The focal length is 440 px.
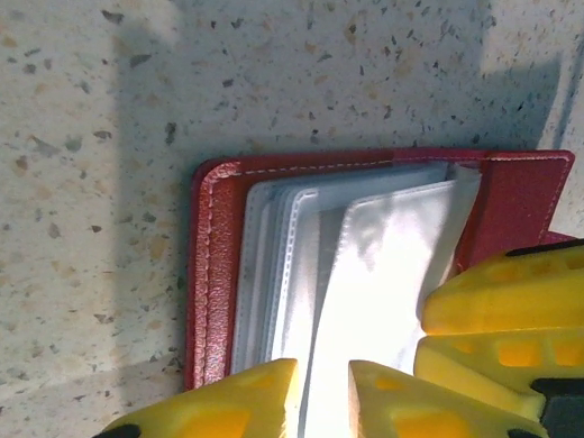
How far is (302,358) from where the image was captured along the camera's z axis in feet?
0.390

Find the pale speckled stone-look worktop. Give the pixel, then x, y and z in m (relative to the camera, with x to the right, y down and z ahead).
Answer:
[69,121], at (-0.038, -0.016, 0.076)

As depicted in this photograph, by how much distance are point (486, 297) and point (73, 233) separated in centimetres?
11.9

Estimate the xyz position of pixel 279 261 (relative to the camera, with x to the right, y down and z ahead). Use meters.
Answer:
(-0.003, 0.009, 0.099)

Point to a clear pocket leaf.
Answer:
[379,256]

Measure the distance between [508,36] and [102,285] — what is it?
0.438 ft

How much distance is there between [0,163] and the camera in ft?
0.238

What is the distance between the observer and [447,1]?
4.42 inches

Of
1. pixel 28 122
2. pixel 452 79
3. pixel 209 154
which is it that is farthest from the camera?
pixel 452 79

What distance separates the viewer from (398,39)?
0.108 meters

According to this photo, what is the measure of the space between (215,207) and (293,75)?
0.110ft

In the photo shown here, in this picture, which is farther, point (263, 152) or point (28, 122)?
point (263, 152)

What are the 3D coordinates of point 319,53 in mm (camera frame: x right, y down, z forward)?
(6, -37, 97)

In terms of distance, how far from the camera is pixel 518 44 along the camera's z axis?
13.6 centimetres

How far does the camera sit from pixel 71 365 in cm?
9.4

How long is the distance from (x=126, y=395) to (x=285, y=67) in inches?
3.33

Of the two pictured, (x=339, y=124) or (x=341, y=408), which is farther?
(x=341, y=408)

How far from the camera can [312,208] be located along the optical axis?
0.320 ft

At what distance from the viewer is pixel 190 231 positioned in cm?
9.2
